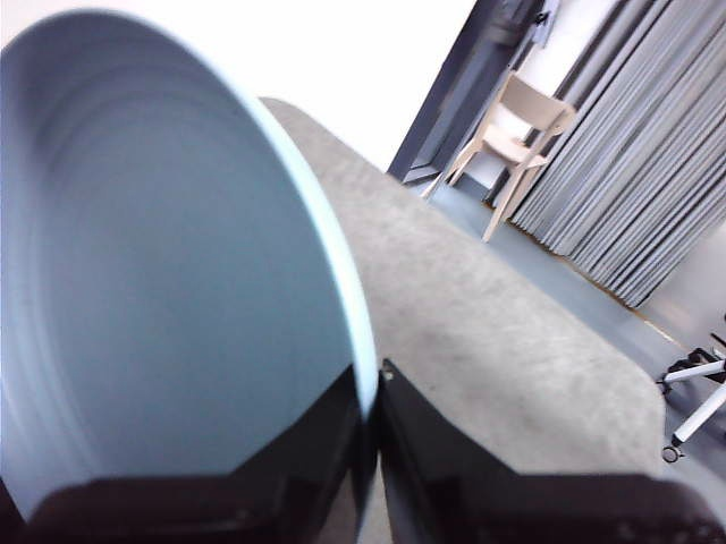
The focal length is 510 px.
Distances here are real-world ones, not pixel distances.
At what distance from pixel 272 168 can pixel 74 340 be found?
4.76 inches

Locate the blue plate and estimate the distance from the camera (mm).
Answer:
(160, 273), 175 mm

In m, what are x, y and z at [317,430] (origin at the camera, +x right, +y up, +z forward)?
(-0.010, -0.028, 0.093)

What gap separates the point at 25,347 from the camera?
8.22 inches

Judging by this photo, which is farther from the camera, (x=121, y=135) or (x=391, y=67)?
(x=391, y=67)

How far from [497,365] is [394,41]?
77.0cm

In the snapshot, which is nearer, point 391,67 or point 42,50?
point 42,50

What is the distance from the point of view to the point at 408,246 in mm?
733

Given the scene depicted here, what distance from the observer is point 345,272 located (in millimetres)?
112

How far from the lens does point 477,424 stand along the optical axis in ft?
1.661

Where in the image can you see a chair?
[511,129]

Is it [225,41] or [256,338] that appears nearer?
[256,338]

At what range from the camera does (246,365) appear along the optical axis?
16.1 cm

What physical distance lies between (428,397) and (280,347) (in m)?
0.375

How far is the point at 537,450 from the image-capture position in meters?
0.514

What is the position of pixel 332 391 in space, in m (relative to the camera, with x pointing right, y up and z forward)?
(-0.008, -0.025, 0.110)

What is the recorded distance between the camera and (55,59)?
0.161 meters

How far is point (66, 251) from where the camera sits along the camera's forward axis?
0.195m

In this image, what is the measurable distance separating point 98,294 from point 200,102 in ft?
0.294
